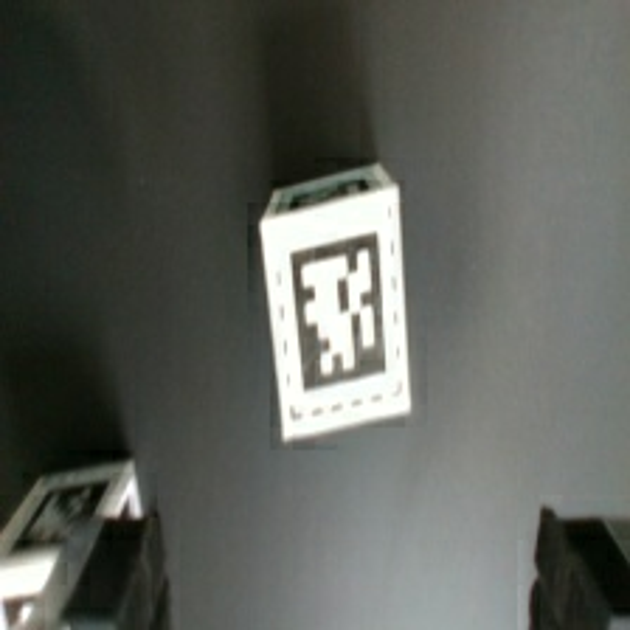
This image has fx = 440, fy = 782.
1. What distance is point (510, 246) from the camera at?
5.1 inches.
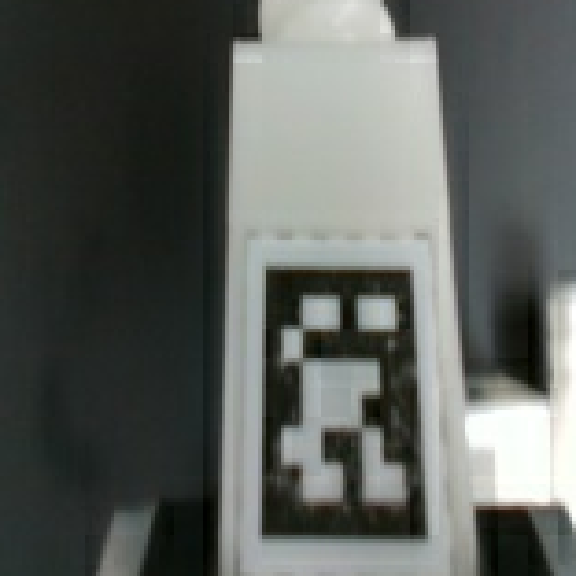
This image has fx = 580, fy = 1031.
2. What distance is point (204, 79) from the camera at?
6.5 inches.
